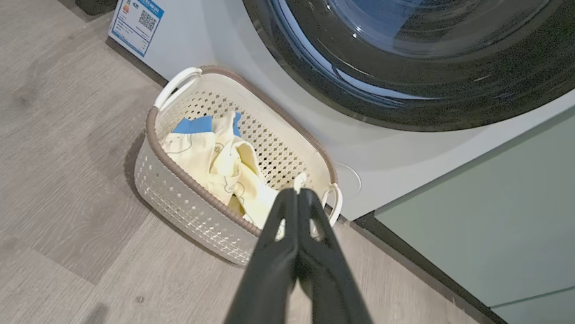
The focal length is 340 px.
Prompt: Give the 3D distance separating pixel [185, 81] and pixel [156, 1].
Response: 142 mm

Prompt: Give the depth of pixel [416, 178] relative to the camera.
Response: 602 mm

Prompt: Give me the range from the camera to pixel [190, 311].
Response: 485 mm

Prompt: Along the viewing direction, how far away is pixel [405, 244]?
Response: 778 mm

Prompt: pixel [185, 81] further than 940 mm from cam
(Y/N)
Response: N

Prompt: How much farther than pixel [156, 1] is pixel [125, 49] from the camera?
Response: 86 mm

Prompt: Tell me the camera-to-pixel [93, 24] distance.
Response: 630 mm

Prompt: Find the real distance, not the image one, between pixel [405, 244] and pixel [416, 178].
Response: 240 mm

